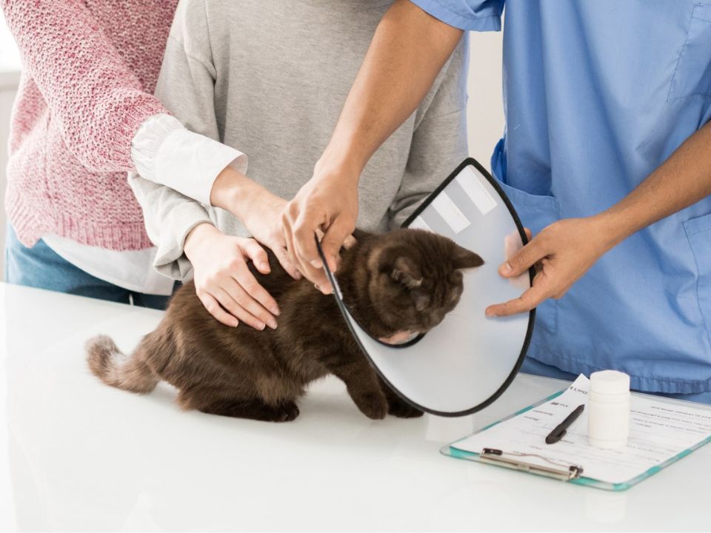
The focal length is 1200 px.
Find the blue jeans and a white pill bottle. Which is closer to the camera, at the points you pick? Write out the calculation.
Blue jeans: pixel (64, 275), depth ≈ 174.1 cm
White pill bottle: pixel (609, 409), depth ≈ 117.0 cm
Comparison: 117.0 < 174.1
Closer to the camera: white pill bottle
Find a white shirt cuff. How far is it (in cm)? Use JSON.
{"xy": [181, 157], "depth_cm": 136.4}
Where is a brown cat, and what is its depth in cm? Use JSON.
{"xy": [300, 336], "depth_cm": 125.2}
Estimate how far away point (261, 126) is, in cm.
149.4
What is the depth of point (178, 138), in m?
1.370
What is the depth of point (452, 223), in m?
1.300
